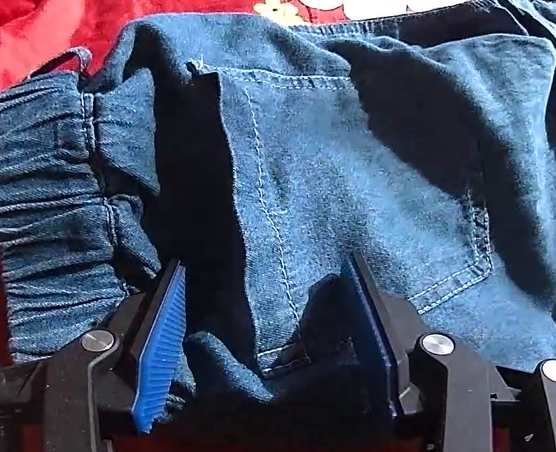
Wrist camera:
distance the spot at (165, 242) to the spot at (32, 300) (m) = 0.042
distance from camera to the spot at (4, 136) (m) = 0.096
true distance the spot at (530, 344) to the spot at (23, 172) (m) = 0.174
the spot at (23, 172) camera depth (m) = 0.096
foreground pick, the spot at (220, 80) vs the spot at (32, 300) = spot at (32, 300)
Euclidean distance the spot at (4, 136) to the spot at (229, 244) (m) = 0.071
